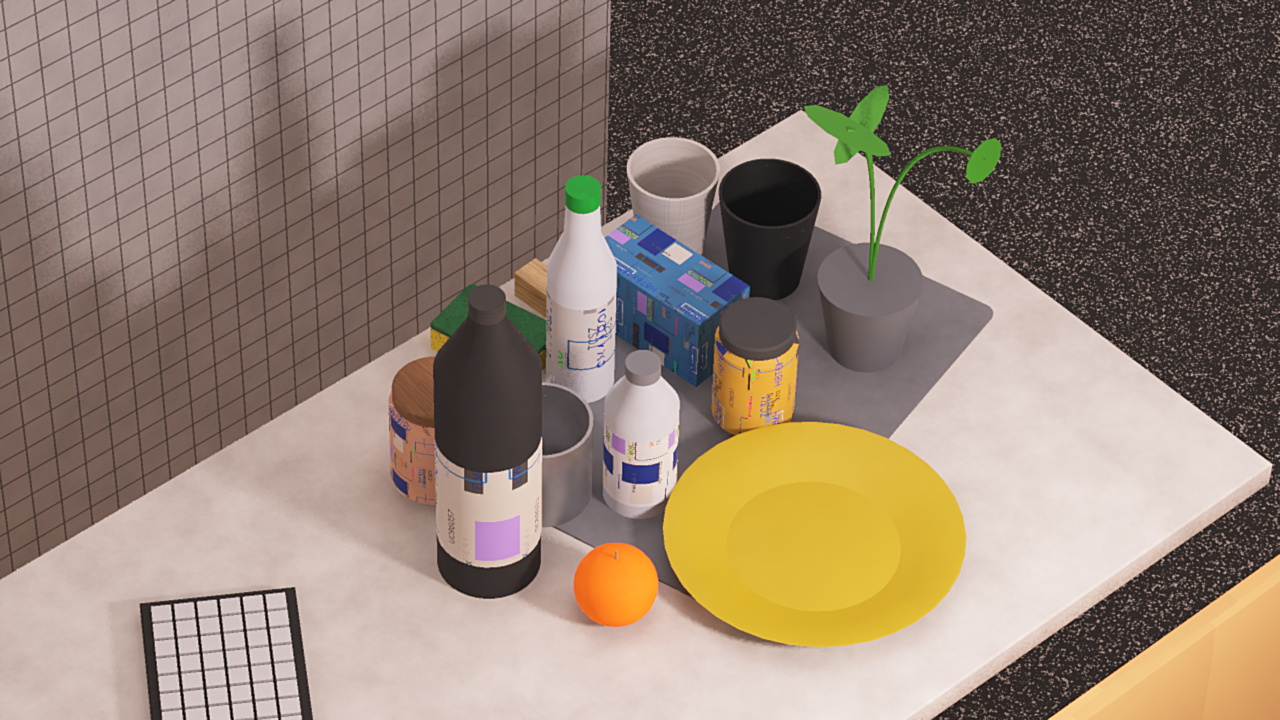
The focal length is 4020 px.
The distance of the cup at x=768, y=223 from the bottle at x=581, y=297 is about 0.28 metres.
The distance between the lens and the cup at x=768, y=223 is 3.64 metres.
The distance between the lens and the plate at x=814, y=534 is 3.42 metres.
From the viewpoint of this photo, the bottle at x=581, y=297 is 3.44 metres away.
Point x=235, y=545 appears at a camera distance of 3.41 metres.
